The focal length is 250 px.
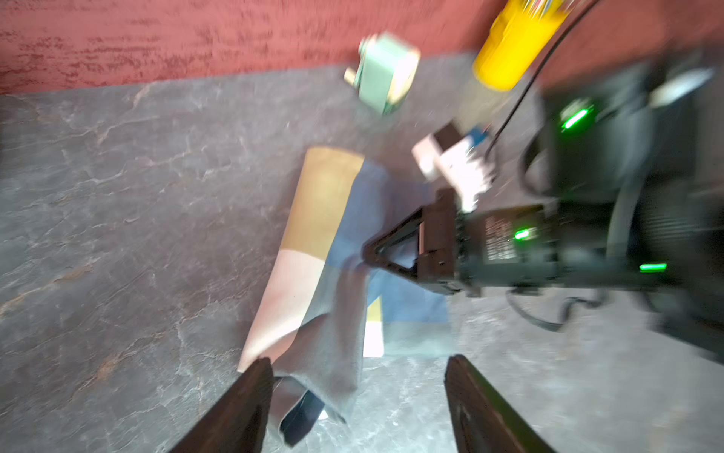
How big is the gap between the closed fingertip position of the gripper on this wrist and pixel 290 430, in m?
0.133

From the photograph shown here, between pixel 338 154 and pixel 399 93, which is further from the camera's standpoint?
pixel 399 93

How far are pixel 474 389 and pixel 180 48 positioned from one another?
49.4 cm

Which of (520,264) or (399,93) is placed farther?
(399,93)

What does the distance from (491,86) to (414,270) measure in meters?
0.416

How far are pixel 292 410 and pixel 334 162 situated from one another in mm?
239

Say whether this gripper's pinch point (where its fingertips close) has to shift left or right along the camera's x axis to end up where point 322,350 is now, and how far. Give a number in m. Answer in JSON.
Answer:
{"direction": "left", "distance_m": 0.033}

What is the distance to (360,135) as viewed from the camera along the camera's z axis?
378 mm

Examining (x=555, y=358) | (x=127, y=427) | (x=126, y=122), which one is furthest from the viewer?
(x=126, y=122)

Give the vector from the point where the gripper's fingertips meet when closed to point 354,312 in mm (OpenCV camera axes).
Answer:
(-6, 30, 153)

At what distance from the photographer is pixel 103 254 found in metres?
0.270

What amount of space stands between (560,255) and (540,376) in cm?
20.2

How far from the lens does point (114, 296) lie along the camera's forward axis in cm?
25.6

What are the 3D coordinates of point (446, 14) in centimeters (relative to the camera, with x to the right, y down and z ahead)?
(15.6, -35.3, 45.7)

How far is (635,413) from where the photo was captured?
0.279 m

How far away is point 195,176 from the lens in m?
0.318

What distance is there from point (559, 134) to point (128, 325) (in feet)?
1.251

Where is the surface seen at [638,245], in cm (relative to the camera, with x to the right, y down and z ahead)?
(15.1, 1.1, 13.7)

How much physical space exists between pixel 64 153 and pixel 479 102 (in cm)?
59.5

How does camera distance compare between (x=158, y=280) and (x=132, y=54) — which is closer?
(x=158, y=280)

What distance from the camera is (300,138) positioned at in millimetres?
362

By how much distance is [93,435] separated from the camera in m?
0.214

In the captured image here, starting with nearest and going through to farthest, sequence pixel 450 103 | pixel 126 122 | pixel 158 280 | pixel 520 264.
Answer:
pixel 520 264 → pixel 158 280 → pixel 126 122 → pixel 450 103

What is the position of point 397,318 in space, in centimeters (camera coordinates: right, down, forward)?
(4.2, 9.8, 28.3)

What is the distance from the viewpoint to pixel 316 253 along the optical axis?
0.893 feet

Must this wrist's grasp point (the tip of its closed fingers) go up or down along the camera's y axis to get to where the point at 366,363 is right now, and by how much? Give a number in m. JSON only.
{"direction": "down", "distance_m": 0.084}

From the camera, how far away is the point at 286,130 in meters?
0.364
